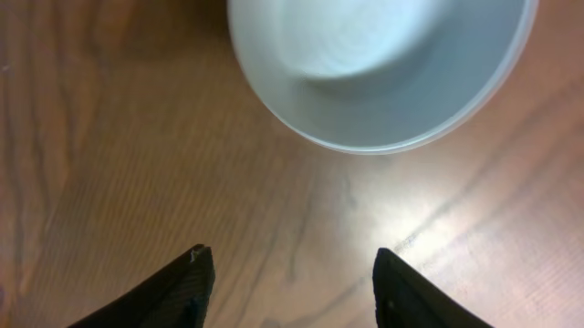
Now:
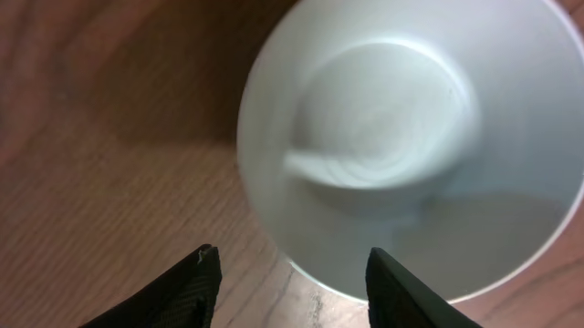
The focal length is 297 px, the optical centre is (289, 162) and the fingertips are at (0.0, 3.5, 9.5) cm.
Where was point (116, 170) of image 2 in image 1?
[161, 116]
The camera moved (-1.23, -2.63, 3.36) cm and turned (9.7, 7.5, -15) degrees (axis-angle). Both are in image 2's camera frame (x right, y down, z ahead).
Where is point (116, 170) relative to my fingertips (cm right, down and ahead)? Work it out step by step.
Same point in image 1: (161, 116)
Lens distortion: small
Without the rotation = (161, 116) rotated by (-9.7, -7.5, 15) degrees = (127, 127)
Disparity in y = 127 - 170 = -43 px
Pixels from centre = 127 - 162 = -35 px
Depth = (focal length * move down - pixels from centre * move ahead) / disparity = (297 * (-2.63) - (-35) * 3.36) / (-43) = (-781.11 - (-117.6)) / (-43) = -663.51 / (-43) = 15.4 cm
Right of the camera = (x - centre x) * depth / focal length = (116 - 289) * 15.4 / 297 = -9.0 cm
Down from the camera = (y - centre y) * depth / focal length = (170 - 162) * 15.4 / 297 = 0.4 cm
From the fingertips = (right, down, depth) - fingertips = (-9.0, 0.4, 15.4) - (0.0, 3.5, 9.5) = (-9.0, -3.1, 5.9) cm
Between the fingers? no
